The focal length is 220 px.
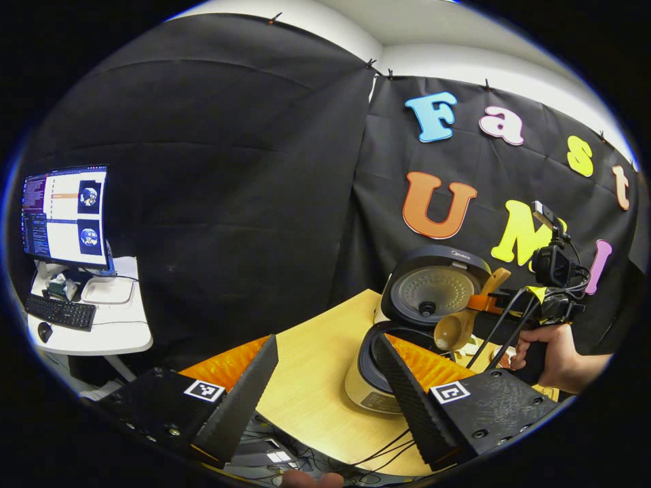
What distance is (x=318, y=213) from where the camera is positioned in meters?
0.958

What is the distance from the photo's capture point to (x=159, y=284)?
59.8 cm

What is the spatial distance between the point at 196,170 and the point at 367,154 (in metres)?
0.777

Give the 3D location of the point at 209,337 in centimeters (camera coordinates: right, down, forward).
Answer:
(-52.3, 46.8, 78.2)

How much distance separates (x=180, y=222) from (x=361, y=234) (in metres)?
0.810

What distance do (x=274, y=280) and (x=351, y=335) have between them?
18.46 inches

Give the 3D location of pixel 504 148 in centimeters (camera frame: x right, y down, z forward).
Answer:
(78.8, -49.1, 61.8)

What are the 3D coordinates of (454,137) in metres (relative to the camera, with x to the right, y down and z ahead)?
(0.598, -0.570, 0.767)

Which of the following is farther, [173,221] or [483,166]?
[483,166]

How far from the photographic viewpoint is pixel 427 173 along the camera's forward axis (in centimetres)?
87.5

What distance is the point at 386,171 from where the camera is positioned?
3.150 ft

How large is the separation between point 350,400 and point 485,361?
0.498 meters

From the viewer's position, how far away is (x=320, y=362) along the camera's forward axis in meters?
0.462

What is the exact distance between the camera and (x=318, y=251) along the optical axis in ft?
3.375

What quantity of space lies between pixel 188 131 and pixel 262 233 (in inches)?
20.37

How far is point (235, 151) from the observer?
0.634 metres

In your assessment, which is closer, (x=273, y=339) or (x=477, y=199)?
(x=273, y=339)

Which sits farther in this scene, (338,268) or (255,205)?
(338,268)

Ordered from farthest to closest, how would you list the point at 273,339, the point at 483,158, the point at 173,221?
the point at 483,158
the point at 173,221
the point at 273,339

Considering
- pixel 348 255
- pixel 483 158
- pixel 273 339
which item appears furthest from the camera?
pixel 348 255

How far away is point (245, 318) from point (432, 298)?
0.799 metres

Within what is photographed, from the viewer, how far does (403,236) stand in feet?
3.082

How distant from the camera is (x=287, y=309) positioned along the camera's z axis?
1.028 metres
